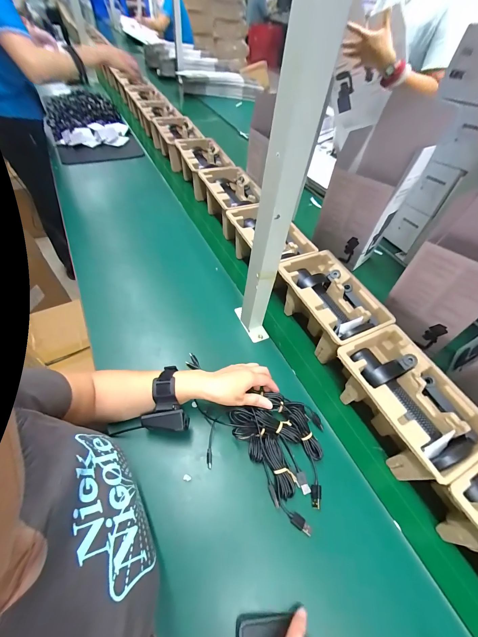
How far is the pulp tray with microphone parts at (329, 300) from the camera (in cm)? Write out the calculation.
Opposite edges: (295, 257), (355, 340)
Physical size ~ 22.7 cm
Size in pixels = sqrt((355 - 295)**2 + (340 - 257)**2) = 102 px
Focal length ~ 260 px
Depth = focal length * physical size / size in pixels = 260 * 22.7 / 102 = 57.9 cm
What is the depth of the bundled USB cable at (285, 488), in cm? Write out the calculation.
Opposite edges: (260, 432), (310, 534)
Physical size ~ 17.5 cm
Size in pixels = sqrt((310 - 260)**2 + (534 - 432)**2) = 114 px
Depth = focal length * physical size / size in pixels = 260 * 17.5 / 114 = 39.9 cm
